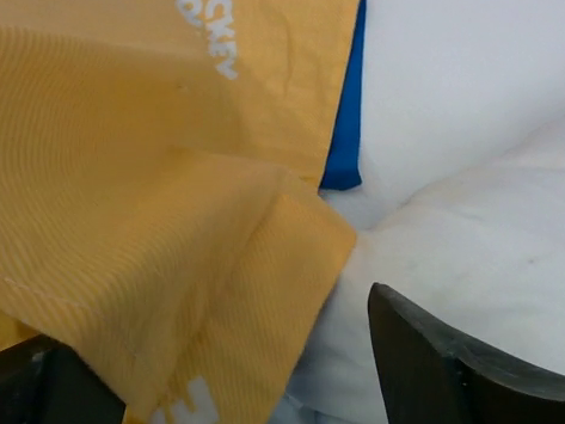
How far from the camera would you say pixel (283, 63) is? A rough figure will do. 39 cm
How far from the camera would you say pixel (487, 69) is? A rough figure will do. 38 cm
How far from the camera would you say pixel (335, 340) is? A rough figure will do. 20 cm
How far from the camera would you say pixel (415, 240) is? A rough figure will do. 20 cm
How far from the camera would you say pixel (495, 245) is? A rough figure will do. 19 cm
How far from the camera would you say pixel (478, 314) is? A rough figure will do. 18 cm
